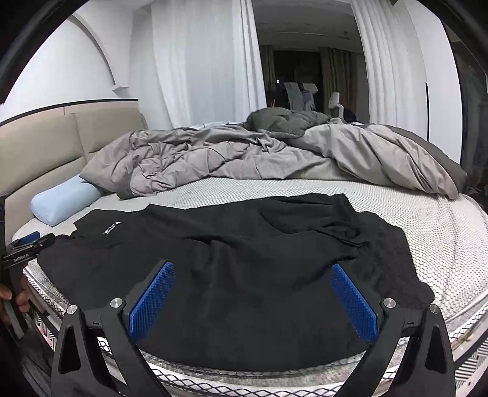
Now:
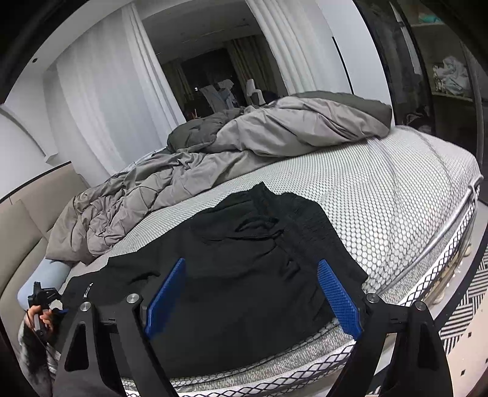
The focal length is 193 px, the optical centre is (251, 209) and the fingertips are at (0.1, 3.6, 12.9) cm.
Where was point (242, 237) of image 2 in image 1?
[328, 237]
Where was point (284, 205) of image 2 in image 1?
[366, 223]
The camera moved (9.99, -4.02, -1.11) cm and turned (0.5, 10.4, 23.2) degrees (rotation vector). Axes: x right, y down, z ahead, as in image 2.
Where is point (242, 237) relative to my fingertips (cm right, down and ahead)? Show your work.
In image 1: (328, 237)
Lens distortion: too large to triangulate
Depth ≈ 32.5 cm
Right of the camera ≈ -1.5 cm
Down from the camera ≈ 4.9 cm
Offset = (right, down, depth) - fingertips = (-1.5, 4.9, 32.5) - (0.1, 3.6, 12.9) = (-1.6, 1.3, 19.6) cm
Between the fingers? no
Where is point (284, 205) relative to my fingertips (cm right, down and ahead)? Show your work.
In image 1: (366, 223)
Lens distortion: too large to triangulate
Depth ≈ 37.5 cm
Right of the camera = (x - centre x) * depth / focal length = (284 - 251) * 37.5 / 193 = 6.4 cm
Down from the camera = (y - centre y) * depth / focal length = (205 - 209) * 37.5 / 193 = -0.8 cm
Offset = (right, down, depth) - fingertips = (6.4, -0.8, 37.5) - (0.1, 3.6, 12.9) = (6.3, -4.4, 24.6) cm
Between the fingers? no
